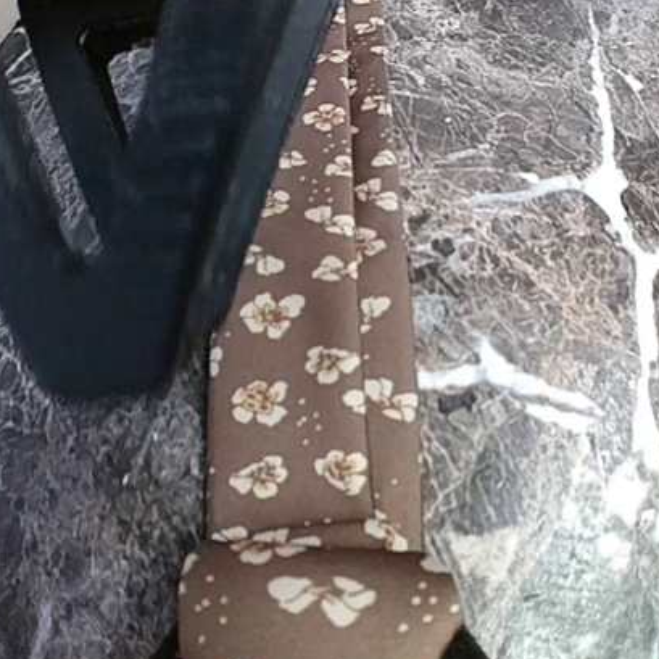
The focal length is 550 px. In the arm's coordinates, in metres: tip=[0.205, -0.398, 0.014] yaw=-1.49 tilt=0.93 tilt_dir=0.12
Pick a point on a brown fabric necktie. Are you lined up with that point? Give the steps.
Brown fabric necktie: pixel (290, 513)
Where the gripper would land if it went straight down: (318, 589)
Offset right in the picture ≈ -0.005 m
Offset up in the picture ≈ 0.014 m
Picture right, in the arm's axes = (cos(yaw), sin(yaw)) = (cos(-1.49), sin(-1.49)) = (0.081, -0.997)
Picture up, in the arm's axes = (-sin(yaw), cos(yaw)) = (0.997, 0.081)
Move = offset right * picture right + offset up * picture up = -0.005 * (0.081, -0.997) + 0.014 * (0.997, 0.081) = (0.014, 0.006) m
Target = tip + move = (0.205, -0.398) + (0.014, 0.006) = (0.219, -0.392) m
Distance to move = sqrt(0.014^2 + 0.006^2) = 0.015 m
Lined up (within 0.02 m)? 0.015 < 0.02, so yes
